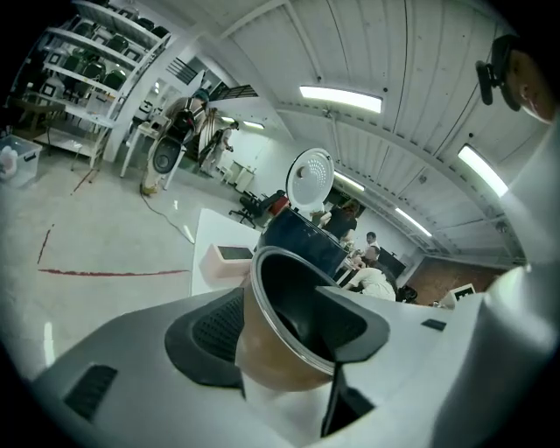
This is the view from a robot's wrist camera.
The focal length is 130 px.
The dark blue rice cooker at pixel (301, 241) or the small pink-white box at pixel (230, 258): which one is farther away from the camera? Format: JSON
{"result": "dark blue rice cooker"}
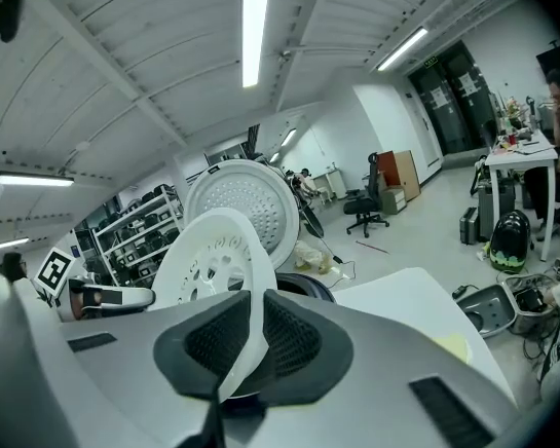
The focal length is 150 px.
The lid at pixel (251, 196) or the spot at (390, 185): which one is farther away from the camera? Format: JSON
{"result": "spot at (390, 185)"}
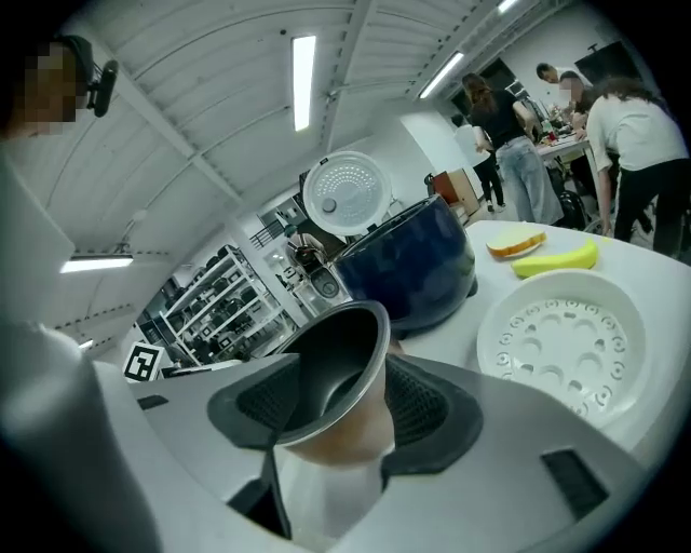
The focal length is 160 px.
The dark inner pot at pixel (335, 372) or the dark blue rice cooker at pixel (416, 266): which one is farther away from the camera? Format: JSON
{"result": "dark inner pot"}
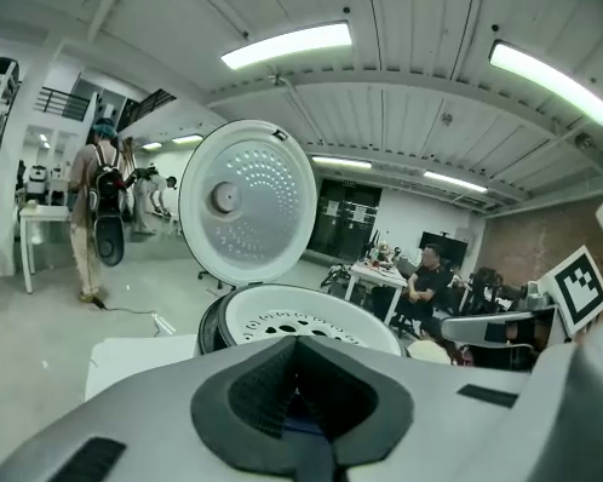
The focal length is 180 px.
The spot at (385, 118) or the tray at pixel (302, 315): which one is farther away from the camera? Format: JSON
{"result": "spot at (385, 118)"}
